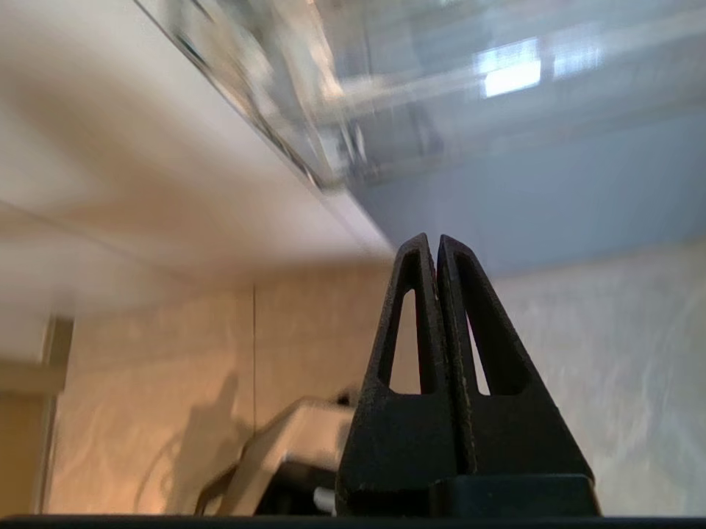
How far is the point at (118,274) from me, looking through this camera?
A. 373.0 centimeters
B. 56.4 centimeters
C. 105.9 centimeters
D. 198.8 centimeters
C
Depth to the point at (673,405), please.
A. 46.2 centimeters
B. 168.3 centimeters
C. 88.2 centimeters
C
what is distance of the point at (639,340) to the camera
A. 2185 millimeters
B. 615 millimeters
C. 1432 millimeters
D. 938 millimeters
D
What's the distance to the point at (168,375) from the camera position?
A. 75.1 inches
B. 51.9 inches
B
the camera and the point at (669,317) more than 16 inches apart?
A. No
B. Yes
B
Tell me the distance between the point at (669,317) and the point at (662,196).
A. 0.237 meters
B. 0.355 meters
B
